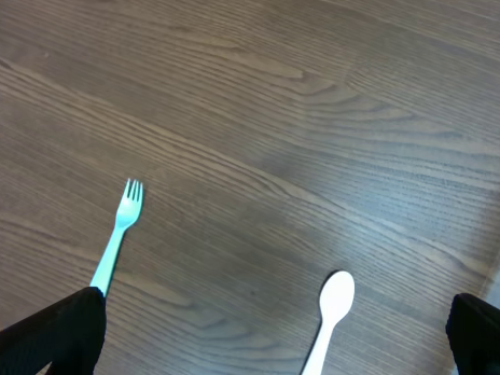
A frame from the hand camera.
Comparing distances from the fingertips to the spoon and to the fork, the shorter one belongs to the spoon.
